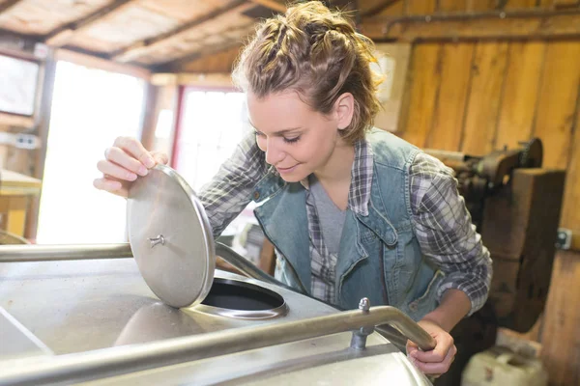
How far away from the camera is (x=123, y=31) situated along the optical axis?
432 cm

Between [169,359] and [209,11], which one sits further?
[209,11]

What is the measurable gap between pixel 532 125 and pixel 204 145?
310 centimetres

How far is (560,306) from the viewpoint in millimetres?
2990

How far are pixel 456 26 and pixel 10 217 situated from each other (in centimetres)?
298

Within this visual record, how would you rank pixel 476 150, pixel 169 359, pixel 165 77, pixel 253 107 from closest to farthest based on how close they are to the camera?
pixel 169 359 < pixel 253 107 < pixel 476 150 < pixel 165 77

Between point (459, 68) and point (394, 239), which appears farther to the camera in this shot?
point (459, 68)

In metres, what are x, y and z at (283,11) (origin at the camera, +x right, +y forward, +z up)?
(-0.04, 3.66, 1.27)

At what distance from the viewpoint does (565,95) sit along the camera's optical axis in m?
3.02

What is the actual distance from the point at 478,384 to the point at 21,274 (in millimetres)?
1993

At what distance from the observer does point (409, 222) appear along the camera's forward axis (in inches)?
46.4

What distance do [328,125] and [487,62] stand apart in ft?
8.64

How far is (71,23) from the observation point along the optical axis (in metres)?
4.11

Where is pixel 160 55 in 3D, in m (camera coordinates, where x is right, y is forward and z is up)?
(-1.23, 5.02, 1.32)

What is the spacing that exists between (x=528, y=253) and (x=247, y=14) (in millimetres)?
2757

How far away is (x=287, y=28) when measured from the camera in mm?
1062

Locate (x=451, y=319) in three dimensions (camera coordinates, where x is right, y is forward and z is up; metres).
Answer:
(0.35, 1.12, -0.27)

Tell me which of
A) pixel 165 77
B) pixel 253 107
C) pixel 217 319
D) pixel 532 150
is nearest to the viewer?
pixel 217 319

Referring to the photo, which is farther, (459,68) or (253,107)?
(459,68)

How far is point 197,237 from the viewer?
2.43 feet

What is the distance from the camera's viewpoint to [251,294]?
3.21ft

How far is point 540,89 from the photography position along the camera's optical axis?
10.3ft

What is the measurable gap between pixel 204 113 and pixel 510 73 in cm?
294
